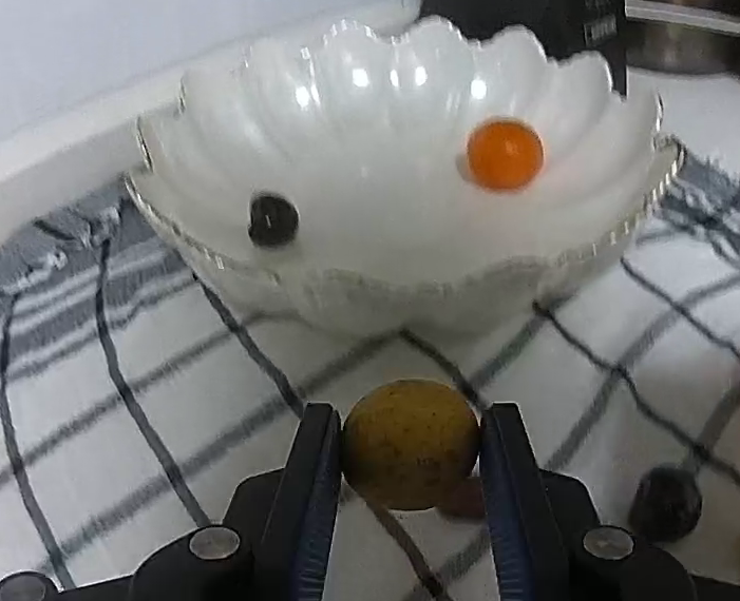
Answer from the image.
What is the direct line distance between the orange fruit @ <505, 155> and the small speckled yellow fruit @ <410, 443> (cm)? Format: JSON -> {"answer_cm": 27.1}
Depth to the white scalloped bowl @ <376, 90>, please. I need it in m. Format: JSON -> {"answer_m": 0.426}
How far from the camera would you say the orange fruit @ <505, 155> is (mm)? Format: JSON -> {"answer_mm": 355}
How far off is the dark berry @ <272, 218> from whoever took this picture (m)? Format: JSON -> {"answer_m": 0.332}
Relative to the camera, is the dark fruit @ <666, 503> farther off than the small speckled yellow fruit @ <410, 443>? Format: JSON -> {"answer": true}
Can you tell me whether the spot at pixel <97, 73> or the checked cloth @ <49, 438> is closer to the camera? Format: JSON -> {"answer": "checked cloth @ <49, 438>"}
